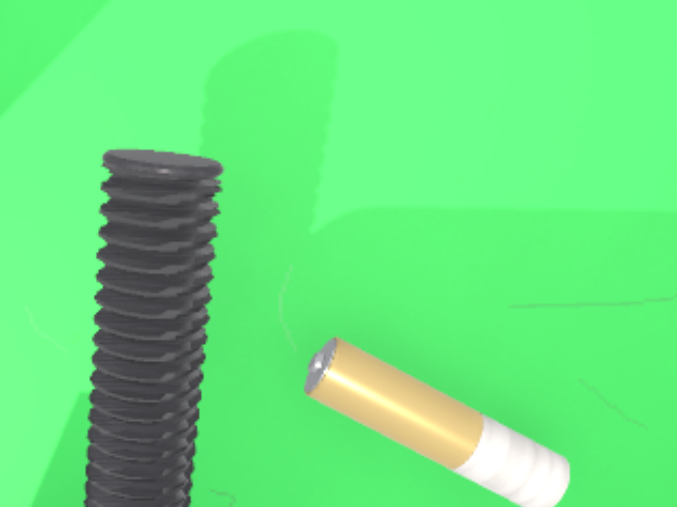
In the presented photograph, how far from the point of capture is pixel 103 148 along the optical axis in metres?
0.110

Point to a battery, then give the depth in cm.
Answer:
(435, 426), 11.4 cm

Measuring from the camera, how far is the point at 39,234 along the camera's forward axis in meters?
0.111

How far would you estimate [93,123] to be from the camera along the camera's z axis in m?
0.109

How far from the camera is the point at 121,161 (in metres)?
0.086
